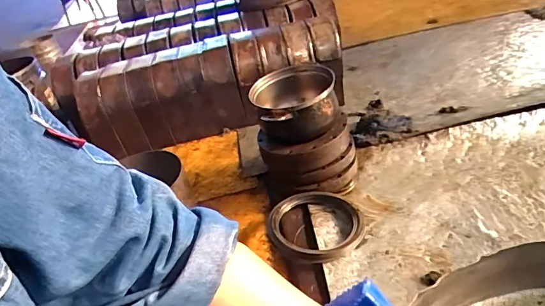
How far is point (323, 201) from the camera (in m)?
0.926
